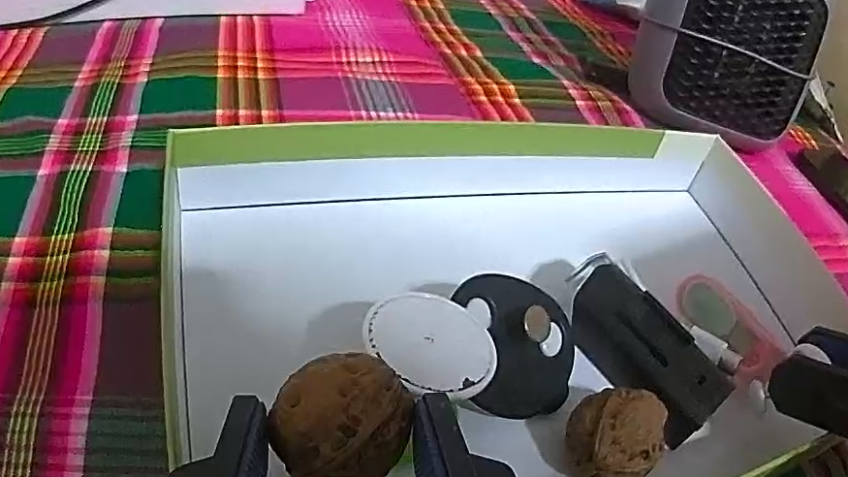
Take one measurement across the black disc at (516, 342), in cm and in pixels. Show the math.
Real size ≈ 4.2 cm
Edges: (504, 275), (530, 417)
Apparent size = √((530 − 504)² + (417 − 275)²) = 144 px
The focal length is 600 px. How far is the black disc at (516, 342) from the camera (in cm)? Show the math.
Depth = focal length × real size ÷ apparent size = 600 × 4.2 ÷ 144 = 17.5 cm
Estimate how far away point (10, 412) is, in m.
0.148
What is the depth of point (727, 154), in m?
0.229
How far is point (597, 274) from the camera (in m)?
0.180
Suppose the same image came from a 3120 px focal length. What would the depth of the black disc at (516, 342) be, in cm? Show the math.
Depth = focal length × real size ÷ apparent size = 3120 × 4.2 ÷ 144 = 91.0 cm
